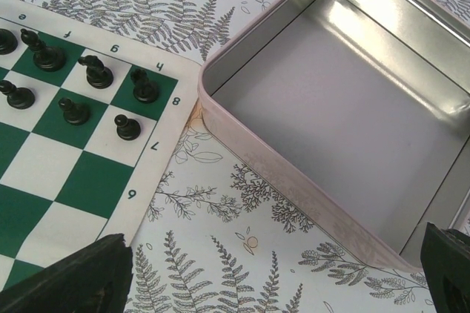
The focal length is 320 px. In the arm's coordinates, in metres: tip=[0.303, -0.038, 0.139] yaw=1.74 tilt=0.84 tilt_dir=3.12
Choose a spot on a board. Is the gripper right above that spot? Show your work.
Board: pixel (60, 181)
Where the gripper would land: (245, 258)
Error right in the image ≈ -0.125 m
Error up in the image ≈ 0.046 m
Image right, in the arm's axes = (cos(yaw), sin(yaw)) = (cos(1.74), sin(1.74)) = (-0.168, 0.986)
Image up, in the arm's axes = (-sin(yaw), cos(yaw)) = (-0.986, -0.168)
Move = error right · image right + error up · image up = -0.125 · (-0.168, 0.986) + 0.046 · (-0.986, -0.168) = (-0.024, -0.131) m
Target = tip + move = (0.303, -0.038) + (-0.024, -0.131) = (0.279, -0.169) m
Length of the move = √((-0.024)² + (-0.131)²) = 0.133 m
Lined up (within 0.02 m)? 0.133 ≥ 0.02, so no
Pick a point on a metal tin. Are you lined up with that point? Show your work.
Metal tin: pixel (364, 98)
Where the gripper would land: (245, 258)
Error right in the image ≈ 0.095 m
Error up in the image ≈ 0.128 m
Image right, in the arm's axes = (cos(yaw), sin(yaw)) = (cos(1.74), sin(1.74)) = (-0.168, 0.986)
Image up, in the arm's axes = (-sin(yaw), cos(yaw)) = (-0.986, -0.168)
Move = error right · image right + error up · image up = 0.095 · (-0.168, 0.986) + 0.128 · (-0.986, -0.168) = (-0.142, 0.072) m
Target = tip + move = (0.303, -0.038) + (-0.142, 0.072) = (0.161, 0.034) m
Length of the move = √((-0.142)² + 0.072²) = 0.159 m
Lined up (within 0.02 m)? 0.159 ≥ 0.02, so no
